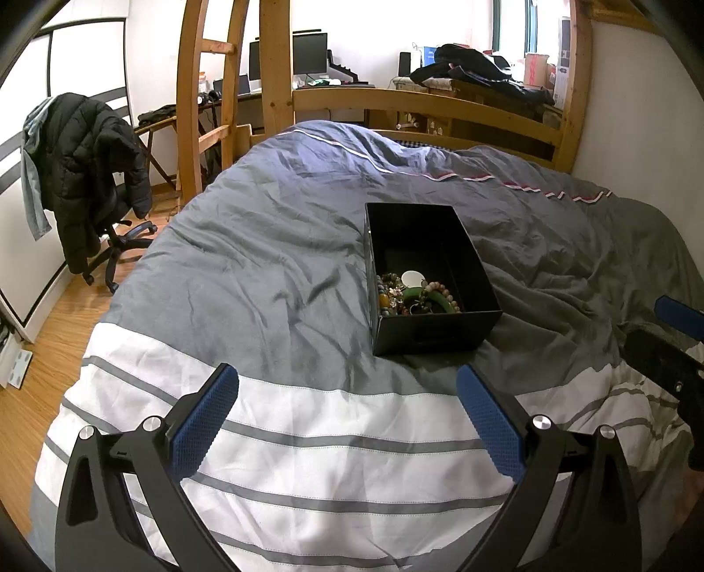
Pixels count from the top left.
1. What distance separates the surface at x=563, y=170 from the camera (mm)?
766 millimetres.
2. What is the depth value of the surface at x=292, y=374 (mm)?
228 millimetres.
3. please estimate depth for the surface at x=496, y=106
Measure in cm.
70.2 centimetres.
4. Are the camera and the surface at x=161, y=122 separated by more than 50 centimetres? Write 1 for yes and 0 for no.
1
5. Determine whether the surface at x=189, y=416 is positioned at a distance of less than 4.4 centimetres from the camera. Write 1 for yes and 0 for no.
0
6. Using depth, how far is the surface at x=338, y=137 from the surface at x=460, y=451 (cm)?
58.8 centimetres.
